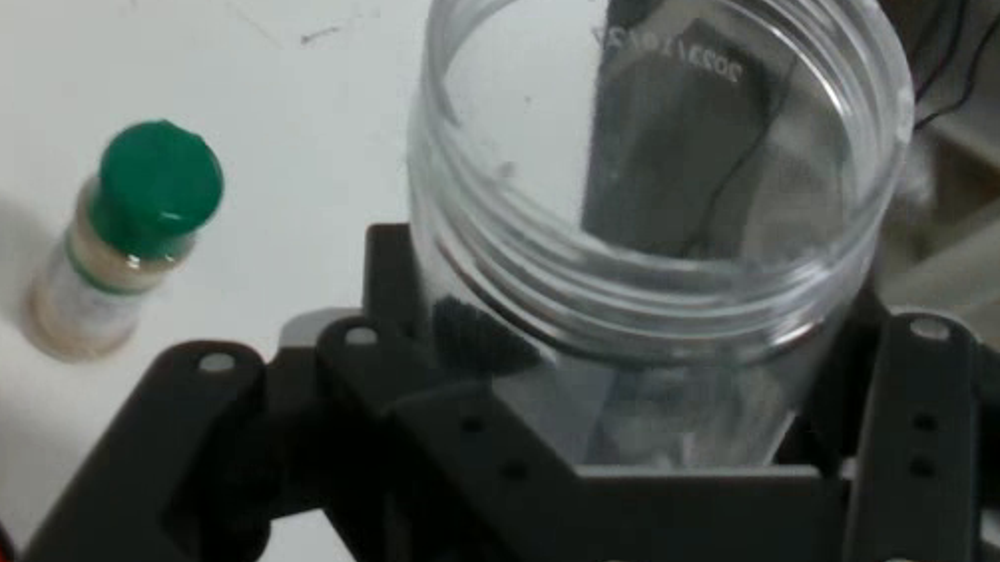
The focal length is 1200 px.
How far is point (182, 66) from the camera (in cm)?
49.2
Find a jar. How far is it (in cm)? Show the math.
Pixel: (154, 190)
Edges: (74, 216), (169, 270)
Size in pixels = sqrt((169 - 74)^2 + (270 - 216)^2) = 109 px
Physical size ≈ 3.2 cm
Depth = focal length * physical size / size in pixels = 1200 * 3.2 / 109 = 35.2 cm
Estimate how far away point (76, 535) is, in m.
0.107
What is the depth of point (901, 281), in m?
0.790
